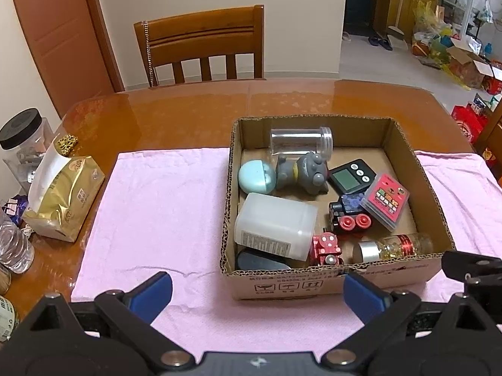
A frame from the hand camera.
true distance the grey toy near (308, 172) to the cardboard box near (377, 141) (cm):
16.9
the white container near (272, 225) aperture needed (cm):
8.1
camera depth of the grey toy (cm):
35.0
